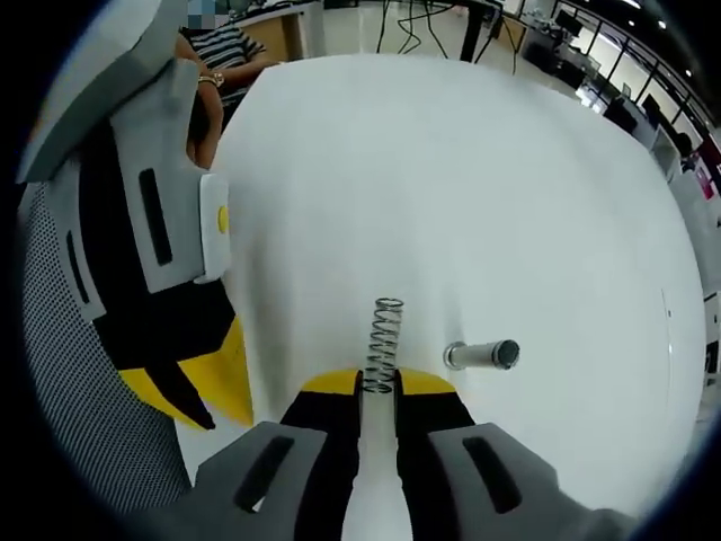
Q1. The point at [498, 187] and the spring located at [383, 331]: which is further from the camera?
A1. the point at [498, 187]

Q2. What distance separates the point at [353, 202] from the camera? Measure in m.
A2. 0.164 m

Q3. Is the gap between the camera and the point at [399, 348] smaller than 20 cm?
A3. yes

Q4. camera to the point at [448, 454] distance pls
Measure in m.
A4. 0.044 m

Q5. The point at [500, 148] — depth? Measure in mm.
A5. 191 mm

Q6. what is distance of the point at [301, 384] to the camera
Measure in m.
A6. 0.121 m

